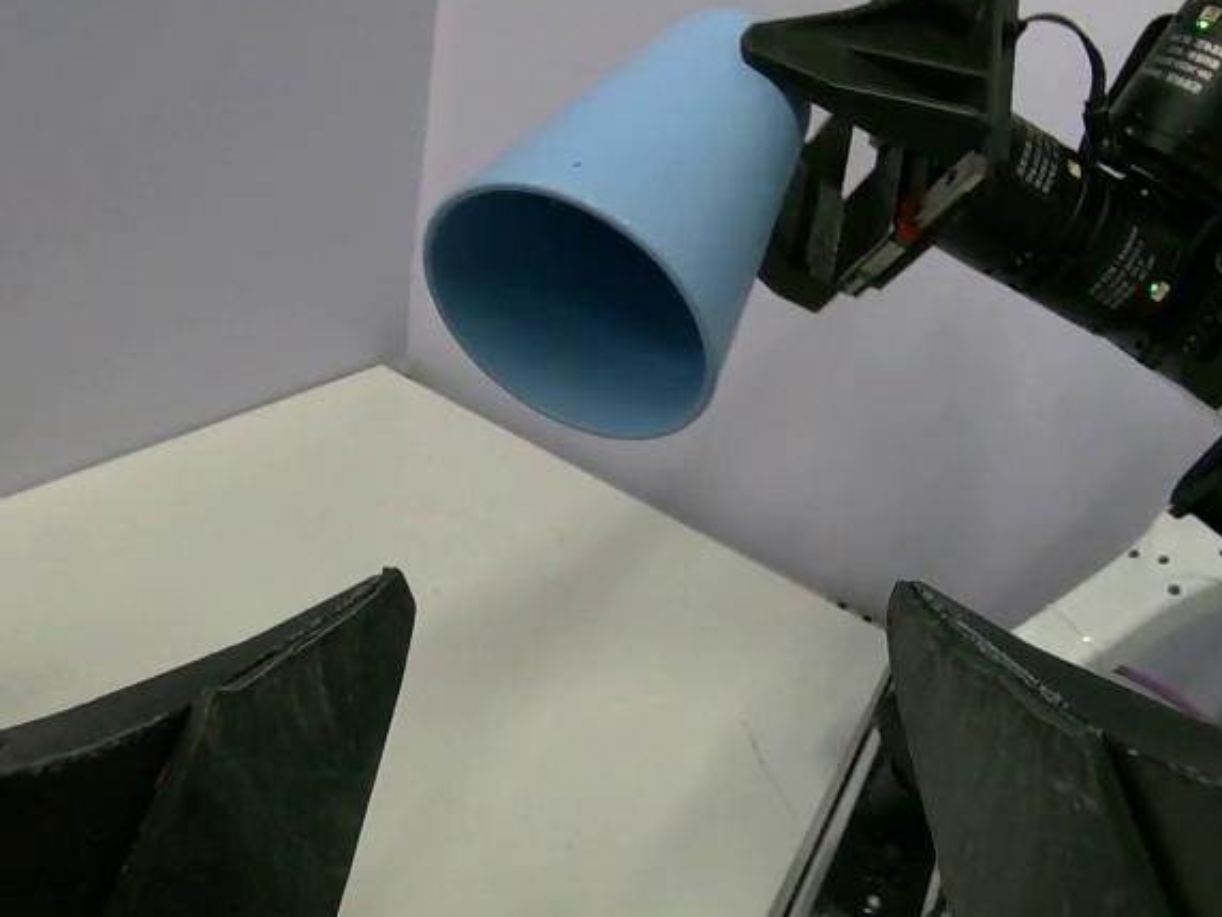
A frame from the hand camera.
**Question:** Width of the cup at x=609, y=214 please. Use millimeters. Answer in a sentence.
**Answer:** The real-world width of the cup at x=609, y=214 is close to 75 mm.

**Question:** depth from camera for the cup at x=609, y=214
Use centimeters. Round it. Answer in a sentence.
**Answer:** The range from the camera to the cup at x=609, y=214 is 19 cm.

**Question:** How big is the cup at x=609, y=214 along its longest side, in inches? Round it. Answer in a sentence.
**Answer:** The longest measurement of the cup at x=609, y=214 is around 5 in.

